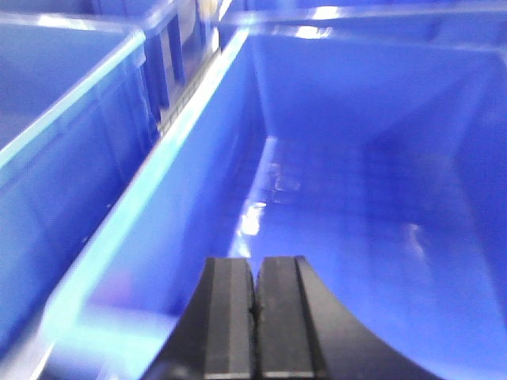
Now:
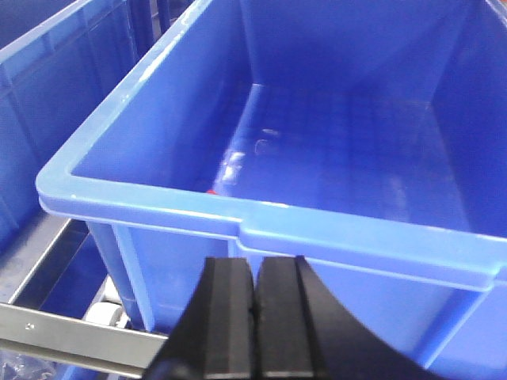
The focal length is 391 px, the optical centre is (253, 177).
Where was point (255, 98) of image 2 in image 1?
[269, 154]
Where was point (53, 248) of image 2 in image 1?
hidden
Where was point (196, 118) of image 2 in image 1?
[209, 190]
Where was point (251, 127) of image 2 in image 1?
[265, 188]
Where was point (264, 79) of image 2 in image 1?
[279, 132]
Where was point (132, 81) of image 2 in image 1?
[145, 181]
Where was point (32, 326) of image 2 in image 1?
out of view
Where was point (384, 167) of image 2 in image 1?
[406, 236]
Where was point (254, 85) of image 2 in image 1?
[268, 139]
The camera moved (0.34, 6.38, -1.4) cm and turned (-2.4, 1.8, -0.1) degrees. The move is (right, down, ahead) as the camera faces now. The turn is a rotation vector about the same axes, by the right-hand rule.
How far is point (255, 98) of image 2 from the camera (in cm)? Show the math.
In image 1: (269, 154)
Lens distortion: small
Corrected for the turn = (269, 154) rotated by (2.4, -1.8, 0.1) degrees = (257, 138)
Disparity in y = 138 - 98 = 40 px
Pixels from centre = 138 - 177 = -39 px
Depth = (focal length * move down - pixels from centre * move ahead) / disparity = (391 * 6.38 - (-39) * (-1.4)) / 40 = (2494.58 - 54.6) / 40 = 2439.98 / 40 = 61.0 cm
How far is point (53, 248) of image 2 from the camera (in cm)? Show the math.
In image 1: hidden, so can't triangulate
Depth by eye ~ 36.9 cm
